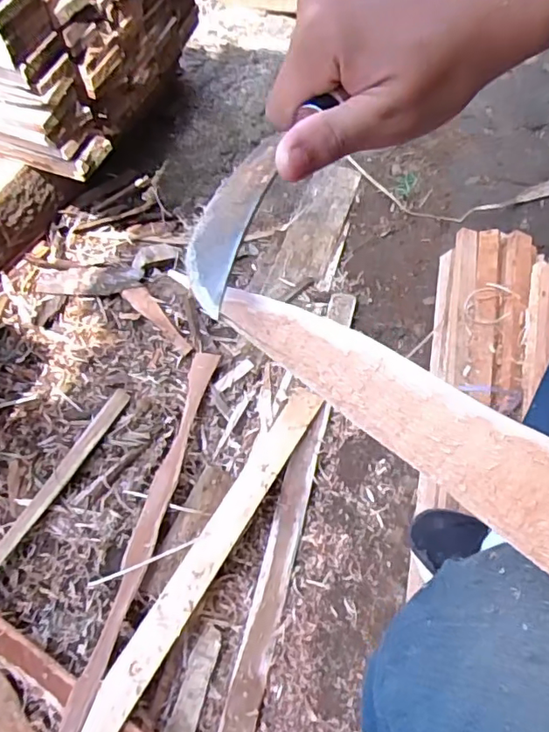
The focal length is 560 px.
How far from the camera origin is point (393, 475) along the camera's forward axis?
91.5 cm

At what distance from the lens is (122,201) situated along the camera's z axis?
3.779 ft

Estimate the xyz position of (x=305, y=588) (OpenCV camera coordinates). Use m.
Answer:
(0.050, 0.358, 0.897)

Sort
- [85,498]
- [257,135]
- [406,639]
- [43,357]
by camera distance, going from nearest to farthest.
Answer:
[406,639], [85,498], [43,357], [257,135]

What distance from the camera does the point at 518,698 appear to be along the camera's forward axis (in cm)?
18.6

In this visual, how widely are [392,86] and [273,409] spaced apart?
0.823 meters

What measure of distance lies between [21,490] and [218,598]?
14.60 inches

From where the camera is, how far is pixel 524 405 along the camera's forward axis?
29.96 inches

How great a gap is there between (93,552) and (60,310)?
44.9cm

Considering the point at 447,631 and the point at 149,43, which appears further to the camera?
the point at 149,43

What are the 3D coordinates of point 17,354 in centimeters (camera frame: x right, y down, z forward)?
(-46.2, -2.1, 100.5)

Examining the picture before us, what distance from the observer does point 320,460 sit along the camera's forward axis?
988mm

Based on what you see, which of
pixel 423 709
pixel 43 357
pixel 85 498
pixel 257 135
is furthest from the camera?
pixel 257 135

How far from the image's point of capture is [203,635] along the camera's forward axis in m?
0.848

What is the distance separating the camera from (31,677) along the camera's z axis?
77.7 cm

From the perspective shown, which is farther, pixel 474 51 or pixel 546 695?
pixel 474 51

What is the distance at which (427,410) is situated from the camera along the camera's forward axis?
18.8cm

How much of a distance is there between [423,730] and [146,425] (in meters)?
0.811

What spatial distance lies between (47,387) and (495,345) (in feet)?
2.466

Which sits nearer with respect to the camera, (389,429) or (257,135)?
(389,429)

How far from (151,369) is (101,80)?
48.8 cm

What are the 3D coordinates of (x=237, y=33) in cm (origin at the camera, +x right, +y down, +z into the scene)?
(-9.1, -81.8, 137.4)

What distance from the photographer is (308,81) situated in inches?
8.87
